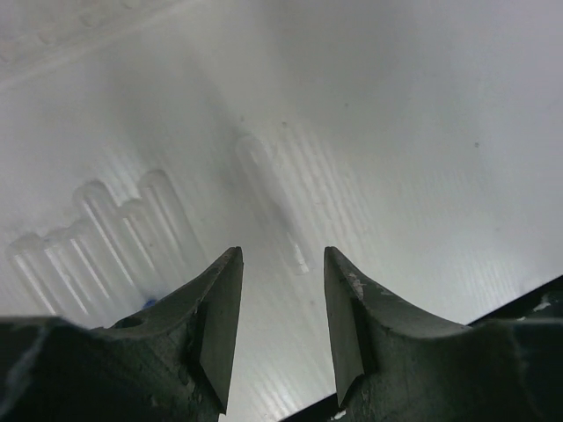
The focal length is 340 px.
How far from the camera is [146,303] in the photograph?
0.590ft

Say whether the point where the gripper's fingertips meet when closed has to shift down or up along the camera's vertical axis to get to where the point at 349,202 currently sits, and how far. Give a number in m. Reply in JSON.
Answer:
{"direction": "up", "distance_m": 0.023}

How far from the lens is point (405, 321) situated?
73 millimetres

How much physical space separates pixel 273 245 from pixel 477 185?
0.399 feet

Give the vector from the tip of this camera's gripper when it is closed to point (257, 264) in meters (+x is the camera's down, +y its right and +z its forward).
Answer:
(0.010, -0.014, 0.037)

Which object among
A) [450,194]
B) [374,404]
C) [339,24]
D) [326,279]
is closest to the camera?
[374,404]

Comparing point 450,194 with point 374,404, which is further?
point 450,194

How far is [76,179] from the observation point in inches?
6.37

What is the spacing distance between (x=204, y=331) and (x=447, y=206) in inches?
6.47

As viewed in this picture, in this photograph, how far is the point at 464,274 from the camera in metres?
0.208

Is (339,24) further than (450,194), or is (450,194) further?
(450,194)

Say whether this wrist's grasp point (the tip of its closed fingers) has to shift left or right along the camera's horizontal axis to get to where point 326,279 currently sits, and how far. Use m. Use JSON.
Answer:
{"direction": "right", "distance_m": 0.018}

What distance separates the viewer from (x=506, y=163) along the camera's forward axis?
19.5 centimetres

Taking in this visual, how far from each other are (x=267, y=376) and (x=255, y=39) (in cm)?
18.5

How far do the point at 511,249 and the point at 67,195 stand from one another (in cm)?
25.0

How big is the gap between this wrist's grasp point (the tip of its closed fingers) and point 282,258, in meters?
0.039

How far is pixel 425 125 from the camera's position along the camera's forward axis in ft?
0.598

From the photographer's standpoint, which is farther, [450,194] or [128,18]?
[450,194]

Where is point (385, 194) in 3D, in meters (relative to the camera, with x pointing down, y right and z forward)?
(-0.009, 0.054, 0.188)

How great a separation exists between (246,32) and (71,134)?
9.4cm

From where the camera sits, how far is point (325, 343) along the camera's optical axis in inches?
8.03

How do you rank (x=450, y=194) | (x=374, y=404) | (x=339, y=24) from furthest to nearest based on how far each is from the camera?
(x=450, y=194)
(x=339, y=24)
(x=374, y=404)

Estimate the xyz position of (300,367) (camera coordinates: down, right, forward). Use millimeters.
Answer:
(94, 8, 205)

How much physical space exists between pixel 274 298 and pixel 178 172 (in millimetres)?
85

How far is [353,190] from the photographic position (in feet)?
0.605

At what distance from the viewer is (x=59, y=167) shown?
159mm

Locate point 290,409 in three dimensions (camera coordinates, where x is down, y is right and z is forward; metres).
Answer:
(0.124, 0.002, 0.211)
